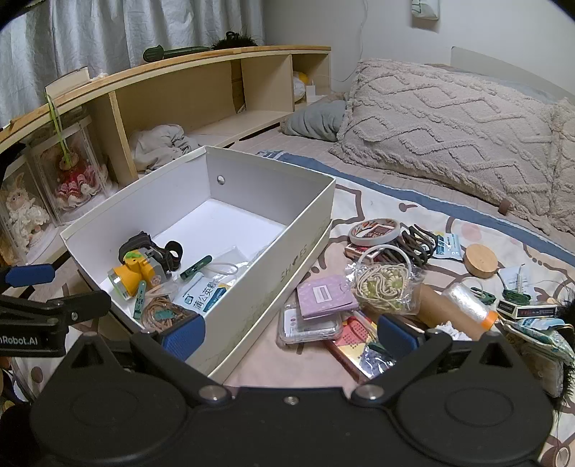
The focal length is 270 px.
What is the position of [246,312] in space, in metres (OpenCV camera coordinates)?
(-0.045, 0.061, 0.255)

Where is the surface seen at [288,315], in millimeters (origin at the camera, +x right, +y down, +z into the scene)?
(-6, 80, 324)

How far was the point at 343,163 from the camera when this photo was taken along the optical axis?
69.8cm

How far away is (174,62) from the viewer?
0.47 metres

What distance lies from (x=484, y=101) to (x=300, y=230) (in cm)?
65.6

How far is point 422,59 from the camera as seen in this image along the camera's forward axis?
813 millimetres

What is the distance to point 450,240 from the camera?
1.375ft

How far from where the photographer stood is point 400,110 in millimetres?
609

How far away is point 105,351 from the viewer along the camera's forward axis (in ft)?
0.20

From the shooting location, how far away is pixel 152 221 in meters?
0.41

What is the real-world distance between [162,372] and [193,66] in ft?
2.34

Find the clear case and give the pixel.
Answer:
(309, 325)

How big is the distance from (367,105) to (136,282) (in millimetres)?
705

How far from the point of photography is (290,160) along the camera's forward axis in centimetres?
63.7

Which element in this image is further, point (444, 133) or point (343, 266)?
point (444, 133)

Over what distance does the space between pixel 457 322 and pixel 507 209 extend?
45.9 centimetres

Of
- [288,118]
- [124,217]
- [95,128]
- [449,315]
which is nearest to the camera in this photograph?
[449,315]

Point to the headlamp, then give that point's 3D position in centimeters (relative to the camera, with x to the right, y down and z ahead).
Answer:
(135, 273), at (-21.3, 3.1, 31.6)

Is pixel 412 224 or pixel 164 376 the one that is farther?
pixel 412 224
